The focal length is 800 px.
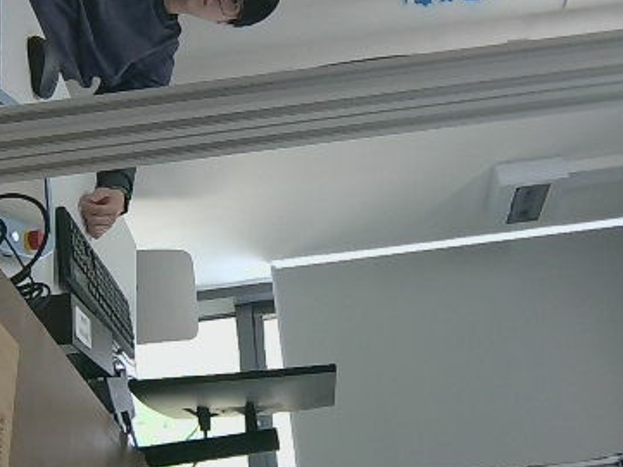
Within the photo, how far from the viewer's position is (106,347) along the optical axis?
1.343m

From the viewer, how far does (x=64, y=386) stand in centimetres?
97.6

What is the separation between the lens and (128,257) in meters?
1.923

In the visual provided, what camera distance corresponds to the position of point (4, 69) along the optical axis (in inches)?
47.96

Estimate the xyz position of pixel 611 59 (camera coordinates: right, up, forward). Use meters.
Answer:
(0.225, 0.131, 0.624)

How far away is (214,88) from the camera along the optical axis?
2.013 ft

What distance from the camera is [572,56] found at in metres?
0.621

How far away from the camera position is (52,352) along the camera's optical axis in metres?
0.949

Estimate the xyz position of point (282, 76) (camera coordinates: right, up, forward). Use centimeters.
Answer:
(-2.3, 11.9, 61.5)

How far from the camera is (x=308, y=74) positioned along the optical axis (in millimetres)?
615

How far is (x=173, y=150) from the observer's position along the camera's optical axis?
0.638m

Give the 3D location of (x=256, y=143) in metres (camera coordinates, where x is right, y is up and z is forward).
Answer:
(-0.044, 0.072, 0.642)
